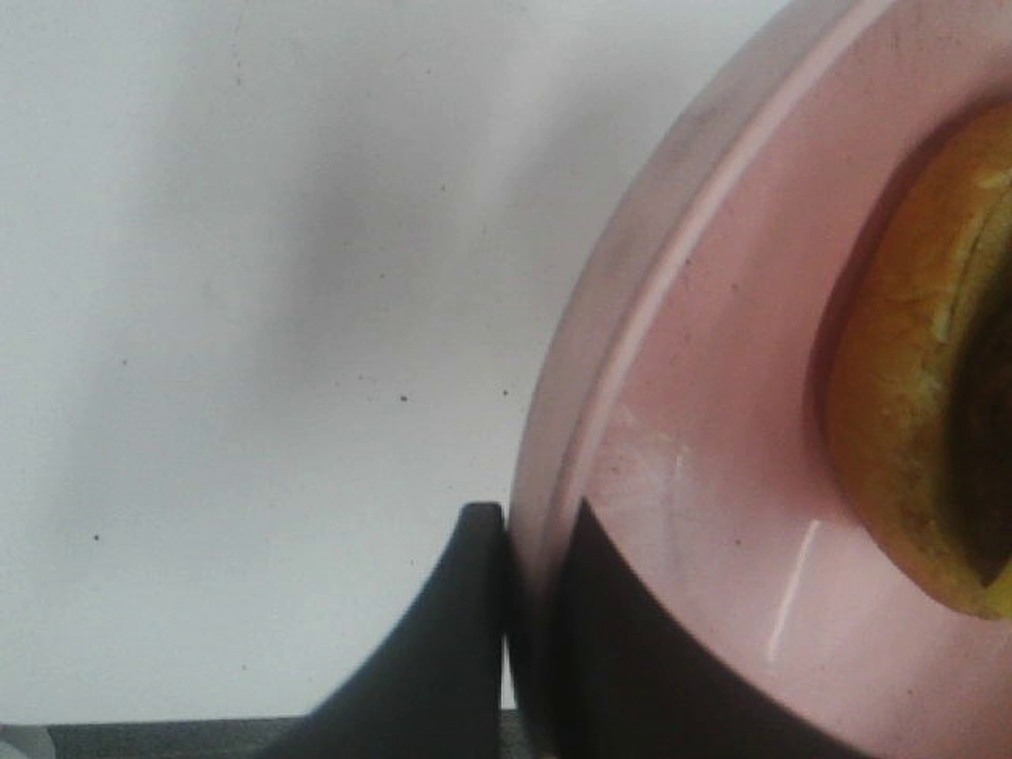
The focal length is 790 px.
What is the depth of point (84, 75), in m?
0.174
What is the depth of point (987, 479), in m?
0.128
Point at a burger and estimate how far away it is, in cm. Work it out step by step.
Location: (917, 411)
Edges: (917, 152), (917, 582)
Size in the image = 582 - 152 = 430 px
True size ≈ 7.3 cm
Depth = focal length * true size / size in the image = 790 * 7.3 / 430 = 13.4 cm
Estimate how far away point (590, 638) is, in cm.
8.0
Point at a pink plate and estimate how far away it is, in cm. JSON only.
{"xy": [710, 396], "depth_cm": 13.0}
